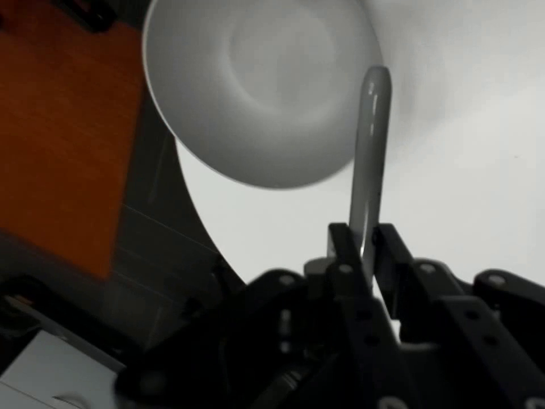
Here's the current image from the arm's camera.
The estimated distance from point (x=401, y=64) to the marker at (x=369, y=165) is 0.20 m.
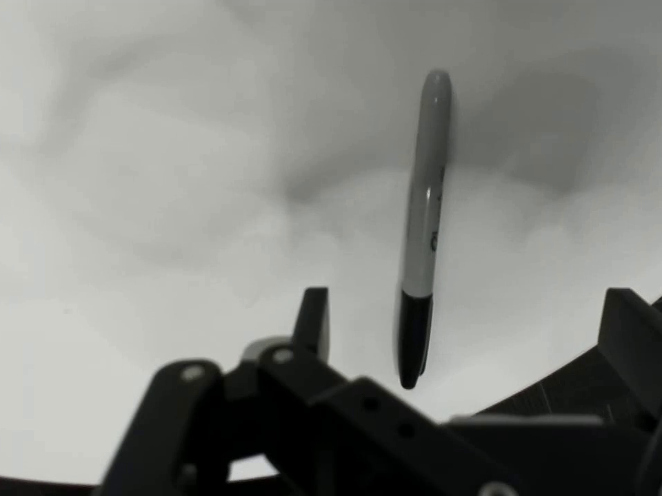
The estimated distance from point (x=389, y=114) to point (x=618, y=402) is 1.27 m.
